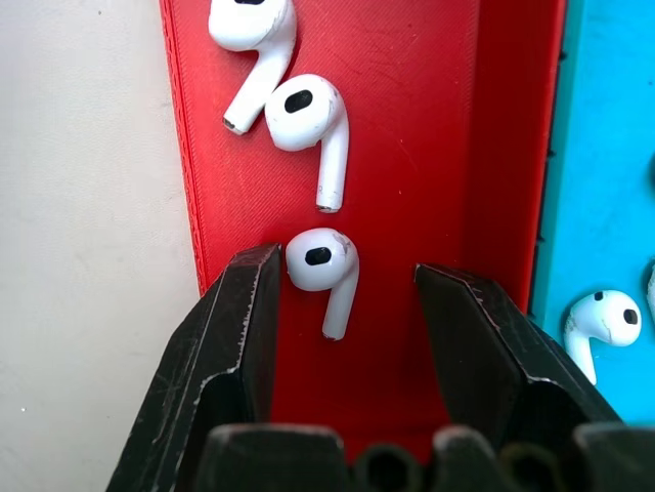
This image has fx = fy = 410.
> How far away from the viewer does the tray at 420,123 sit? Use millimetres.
It's roughly 102 millimetres from the lens.
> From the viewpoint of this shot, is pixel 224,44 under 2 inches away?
No
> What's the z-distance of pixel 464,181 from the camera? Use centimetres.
I'd say 10.5 centimetres.
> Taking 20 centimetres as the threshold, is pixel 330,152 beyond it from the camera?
No
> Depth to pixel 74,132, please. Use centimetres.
Looks like 10.0 centimetres.
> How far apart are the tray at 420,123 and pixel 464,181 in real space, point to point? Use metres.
About 0.019 metres, straight-line.
